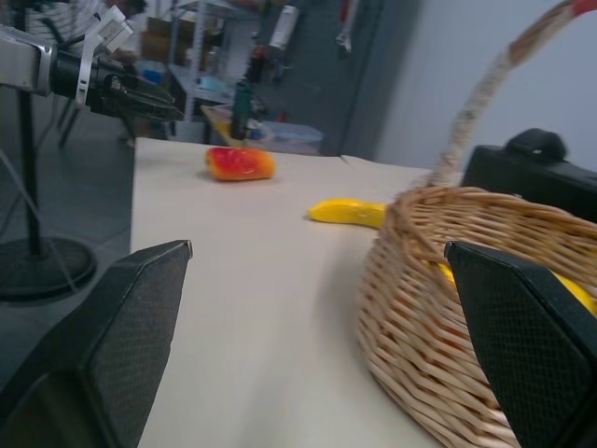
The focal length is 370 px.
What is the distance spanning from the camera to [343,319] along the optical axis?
0.967ft

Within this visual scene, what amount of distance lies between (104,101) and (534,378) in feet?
1.575

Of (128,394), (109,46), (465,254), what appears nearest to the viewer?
(128,394)

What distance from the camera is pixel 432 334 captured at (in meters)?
0.194

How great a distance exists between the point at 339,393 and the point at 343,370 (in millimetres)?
20

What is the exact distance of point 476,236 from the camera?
1.095ft

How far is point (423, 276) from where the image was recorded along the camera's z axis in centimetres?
19.9

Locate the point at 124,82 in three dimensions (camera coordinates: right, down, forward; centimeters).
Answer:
(-19.7, -16.3, 42.8)

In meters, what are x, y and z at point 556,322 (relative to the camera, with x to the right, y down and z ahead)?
(0.044, 0.017, 0.061)

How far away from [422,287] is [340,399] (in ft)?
0.287

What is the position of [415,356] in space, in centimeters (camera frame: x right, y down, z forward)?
(6.8, 7.5, 20.4)

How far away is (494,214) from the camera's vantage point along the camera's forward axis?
32.6 centimetres

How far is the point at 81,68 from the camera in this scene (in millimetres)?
406

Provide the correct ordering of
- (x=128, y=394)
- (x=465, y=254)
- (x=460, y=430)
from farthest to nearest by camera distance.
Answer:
(x=460, y=430), (x=465, y=254), (x=128, y=394)

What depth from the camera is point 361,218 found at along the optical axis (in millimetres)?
455

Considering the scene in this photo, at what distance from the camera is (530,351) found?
67 millimetres

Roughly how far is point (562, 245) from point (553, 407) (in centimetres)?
30.7

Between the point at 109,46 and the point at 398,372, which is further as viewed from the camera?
the point at 109,46

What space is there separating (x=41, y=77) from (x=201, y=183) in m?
0.209

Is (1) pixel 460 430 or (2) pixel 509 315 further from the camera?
(1) pixel 460 430

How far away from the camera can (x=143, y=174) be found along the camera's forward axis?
0.472m

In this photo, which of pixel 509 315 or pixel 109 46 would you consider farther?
pixel 109 46
